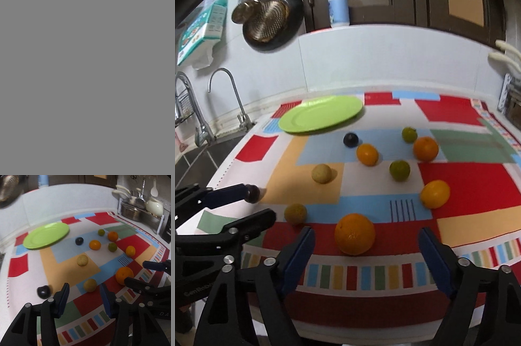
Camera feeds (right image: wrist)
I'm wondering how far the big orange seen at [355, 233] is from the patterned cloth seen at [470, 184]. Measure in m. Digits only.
0.184
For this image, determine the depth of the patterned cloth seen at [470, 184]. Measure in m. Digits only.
0.208
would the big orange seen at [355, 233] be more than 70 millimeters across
no
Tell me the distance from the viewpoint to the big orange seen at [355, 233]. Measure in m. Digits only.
0.136
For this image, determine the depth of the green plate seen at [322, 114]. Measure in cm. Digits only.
38.6
